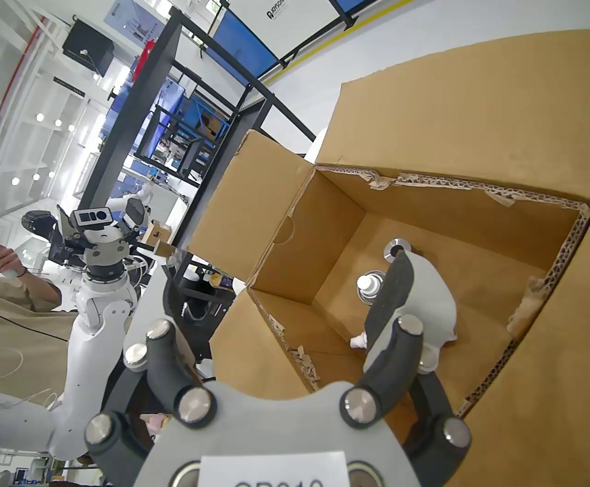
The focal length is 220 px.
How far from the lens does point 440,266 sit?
0.991 ft

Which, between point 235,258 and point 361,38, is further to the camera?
point 361,38

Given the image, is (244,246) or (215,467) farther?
(244,246)

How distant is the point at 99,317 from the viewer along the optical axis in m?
0.42

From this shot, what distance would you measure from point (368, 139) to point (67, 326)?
938 millimetres

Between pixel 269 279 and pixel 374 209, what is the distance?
0.727 ft

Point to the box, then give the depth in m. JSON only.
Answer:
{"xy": [443, 139], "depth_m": 0.191}

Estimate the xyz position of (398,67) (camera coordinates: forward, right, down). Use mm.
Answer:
(247, 131, -205)

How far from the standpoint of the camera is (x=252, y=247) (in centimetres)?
36.6

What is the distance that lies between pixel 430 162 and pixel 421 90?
8.6 cm

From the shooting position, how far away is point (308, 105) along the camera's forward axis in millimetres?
2186

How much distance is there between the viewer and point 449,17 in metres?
1.26

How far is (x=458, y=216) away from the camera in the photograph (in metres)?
0.23

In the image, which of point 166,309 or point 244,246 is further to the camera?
point 244,246

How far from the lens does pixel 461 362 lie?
0.25 m

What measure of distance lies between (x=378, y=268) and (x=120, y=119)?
0.76 metres

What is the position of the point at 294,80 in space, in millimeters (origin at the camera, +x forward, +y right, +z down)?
(2711, 83, -2016)

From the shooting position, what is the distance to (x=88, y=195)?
58.1 cm
